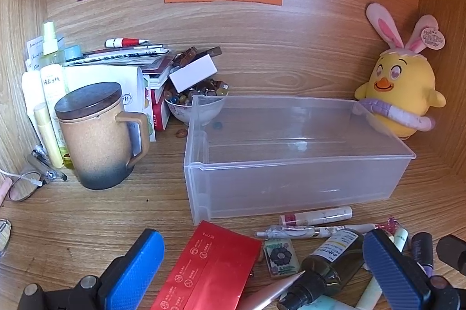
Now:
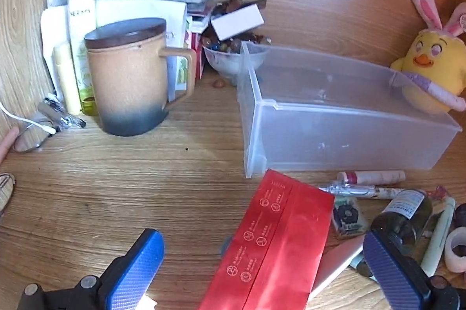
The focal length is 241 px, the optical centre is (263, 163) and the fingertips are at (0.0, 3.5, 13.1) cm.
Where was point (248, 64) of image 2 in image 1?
[190, 123]
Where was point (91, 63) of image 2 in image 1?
[62, 129]
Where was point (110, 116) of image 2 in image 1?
[84, 174]
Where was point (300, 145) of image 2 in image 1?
[241, 194]
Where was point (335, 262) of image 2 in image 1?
[255, 302]
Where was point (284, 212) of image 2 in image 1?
[210, 259]
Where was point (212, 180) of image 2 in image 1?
[166, 228]
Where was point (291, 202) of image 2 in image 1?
[217, 251]
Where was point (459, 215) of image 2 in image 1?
[413, 244]
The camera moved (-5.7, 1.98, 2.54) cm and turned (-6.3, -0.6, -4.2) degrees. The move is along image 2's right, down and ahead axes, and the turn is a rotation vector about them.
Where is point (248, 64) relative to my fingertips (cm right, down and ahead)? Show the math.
Match in image 1: (190, 123)
Lens distortion: small
With the camera's turn undone = (190, 123) rotated by (6.3, 0.6, 4.2) degrees = (195, 90)
Shift in x = 195 − 248 = -53 px
Pixels from centre = 195 − 263 = -68 px
Depth = (focal length × move right − pixels from centre × move ahead) / shift = (241 × (-5.7) − (-68) × 2.54) / (-53) = (-1373.7 − (-172.72)) / (-53) = -1200.98 / (-53) = 22.7 cm
Right of the camera ≈ -1.5 cm
Down from the camera ≈ -9.9 cm
From the fingertips = (right, down, depth) − fingertips = (-1.5, -9.9, 22.7) − (0.0, 3.5, 13.1) = (-1.5, -13.4, 9.6) cm
Is that point where the fingertips would close? no
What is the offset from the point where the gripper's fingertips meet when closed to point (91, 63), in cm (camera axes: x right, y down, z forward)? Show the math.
Match in image 1: (62, 129)
Lens distortion: too large to triangulate
Depth by eye ≈ 17.0 cm
Right of the camera ≈ -16.3 cm
Down from the camera ≈ -9.5 cm
From the fingertips = (right, down, depth) − fingertips = (-16.3, -9.5, 17.0) − (0.0, 3.5, 13.1) = (-16.3, -13.0, 3.9) cm
Is that point where the fingertips would close? no
